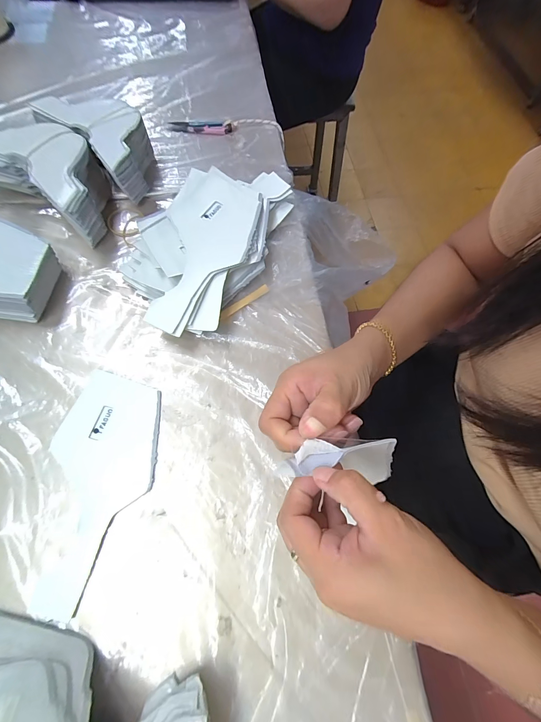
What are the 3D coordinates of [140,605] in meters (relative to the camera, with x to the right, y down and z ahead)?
(-0.114, 0.215, 0.262)

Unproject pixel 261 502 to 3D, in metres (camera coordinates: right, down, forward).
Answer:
(-0.009, 0.138, 0.293)

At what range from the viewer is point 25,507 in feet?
0.922

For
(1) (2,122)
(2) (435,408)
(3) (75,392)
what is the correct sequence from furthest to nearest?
(1) (2,122), (2) (435,408), (3) (75,392)

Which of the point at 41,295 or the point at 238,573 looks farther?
the point at 41,295

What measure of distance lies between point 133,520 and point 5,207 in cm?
43.9

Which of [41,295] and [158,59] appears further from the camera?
[158,59]

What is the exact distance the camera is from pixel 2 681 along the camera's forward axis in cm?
20.9

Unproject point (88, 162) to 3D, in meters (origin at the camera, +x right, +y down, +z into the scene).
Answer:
(-0.231, -0.252, 0.378)

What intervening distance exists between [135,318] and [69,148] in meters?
0.222

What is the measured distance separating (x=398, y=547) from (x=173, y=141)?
0.573 meters

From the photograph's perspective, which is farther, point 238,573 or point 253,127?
point 253,127

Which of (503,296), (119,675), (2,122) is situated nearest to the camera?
(503,296)

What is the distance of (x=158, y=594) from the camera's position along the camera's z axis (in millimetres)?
265

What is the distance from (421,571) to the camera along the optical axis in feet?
0.488

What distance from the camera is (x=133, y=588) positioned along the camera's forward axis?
26.5 centimetres

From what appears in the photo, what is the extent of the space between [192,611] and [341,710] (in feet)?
0.465

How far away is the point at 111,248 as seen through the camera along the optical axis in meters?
0.392

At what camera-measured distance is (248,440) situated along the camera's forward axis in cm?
31.5

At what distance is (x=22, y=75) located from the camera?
0.551 m

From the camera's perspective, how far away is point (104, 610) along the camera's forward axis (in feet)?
0.849

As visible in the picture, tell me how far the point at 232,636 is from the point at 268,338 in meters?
0.282

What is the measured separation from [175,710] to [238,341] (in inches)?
12.18
